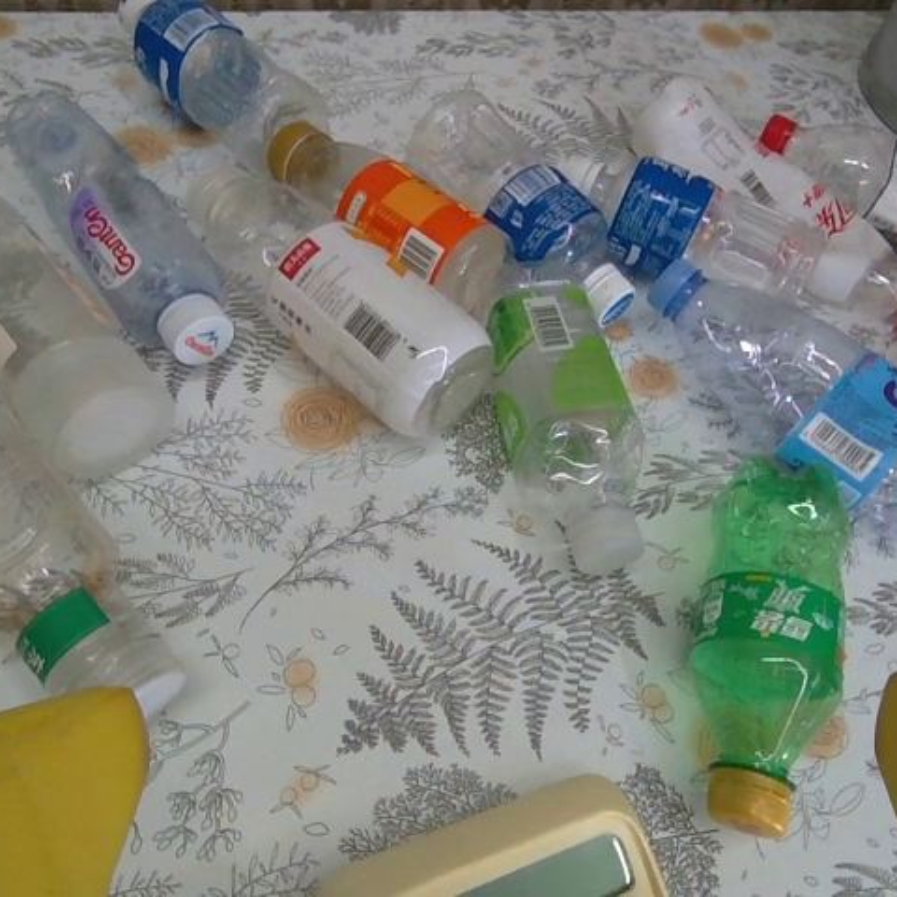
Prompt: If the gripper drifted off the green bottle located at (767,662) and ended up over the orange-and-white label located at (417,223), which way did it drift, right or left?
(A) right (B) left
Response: B

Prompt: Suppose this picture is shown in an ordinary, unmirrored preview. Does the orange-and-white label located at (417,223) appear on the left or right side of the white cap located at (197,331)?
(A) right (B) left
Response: A

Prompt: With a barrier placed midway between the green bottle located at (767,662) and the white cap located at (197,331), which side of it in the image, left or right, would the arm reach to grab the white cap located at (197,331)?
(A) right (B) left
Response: B

